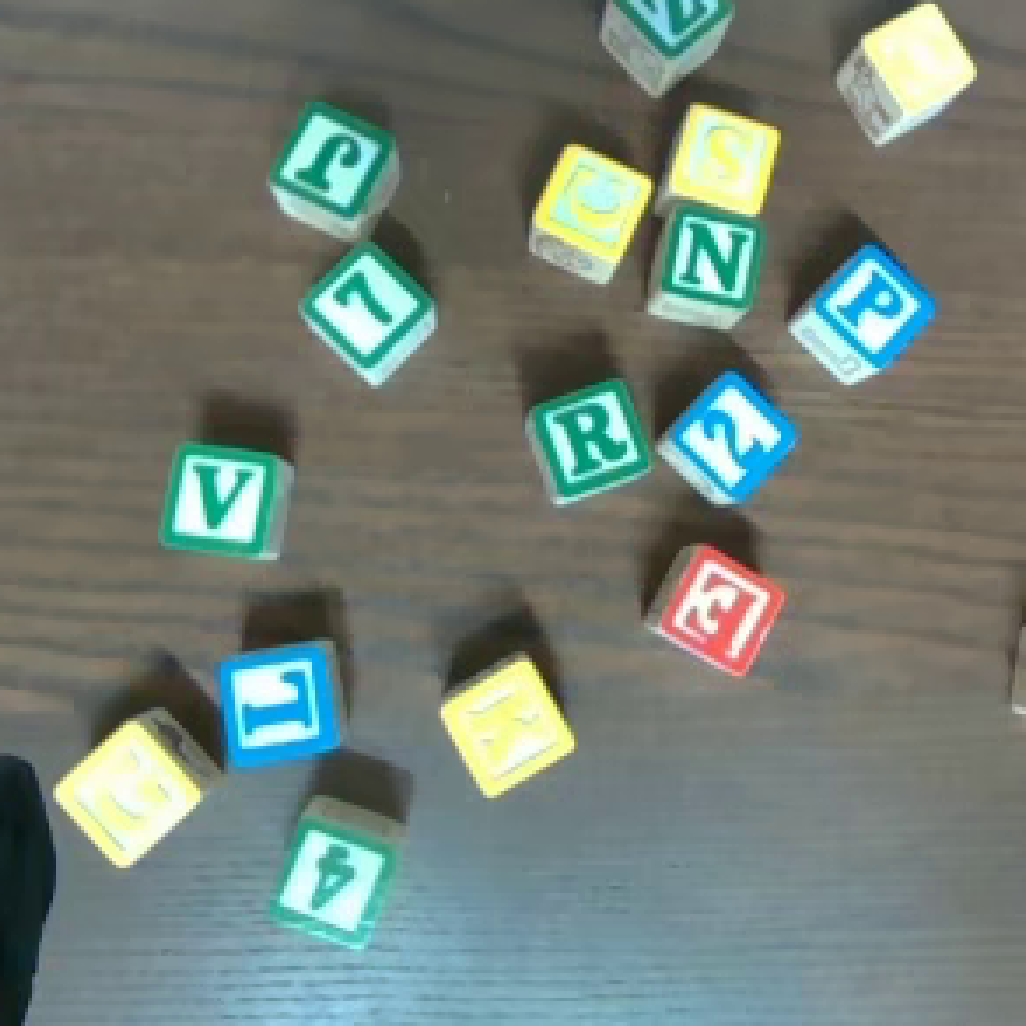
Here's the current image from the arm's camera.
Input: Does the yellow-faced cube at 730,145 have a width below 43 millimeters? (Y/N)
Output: Y.
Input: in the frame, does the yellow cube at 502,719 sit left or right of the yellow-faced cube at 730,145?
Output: Left.
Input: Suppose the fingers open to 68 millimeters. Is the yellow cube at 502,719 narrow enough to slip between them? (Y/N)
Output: Y.
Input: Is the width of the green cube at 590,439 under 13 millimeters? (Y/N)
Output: N.
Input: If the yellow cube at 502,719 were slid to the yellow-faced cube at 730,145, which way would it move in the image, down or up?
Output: Up.
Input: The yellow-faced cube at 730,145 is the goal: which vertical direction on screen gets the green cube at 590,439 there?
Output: Up.
